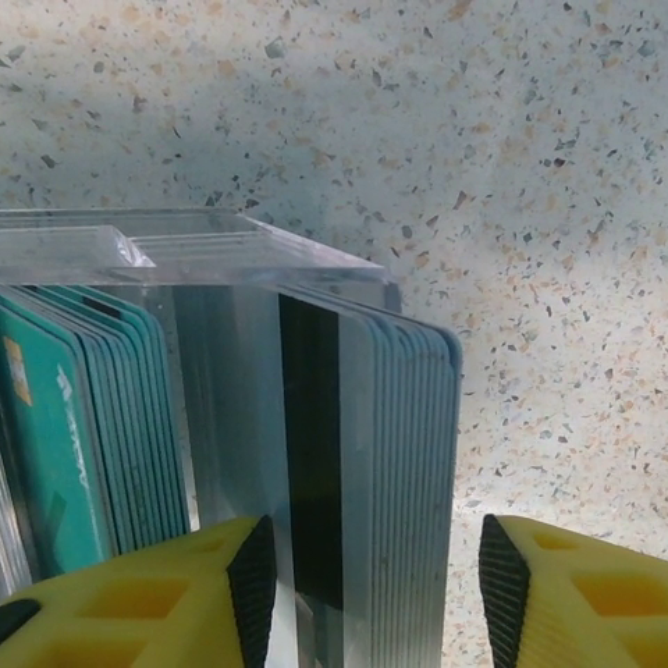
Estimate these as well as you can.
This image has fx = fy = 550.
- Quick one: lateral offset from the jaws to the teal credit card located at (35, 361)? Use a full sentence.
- With respect to the gripper tips, the lateral displacement of the teal credit card located at (35, 361) is 49 millimetres left.
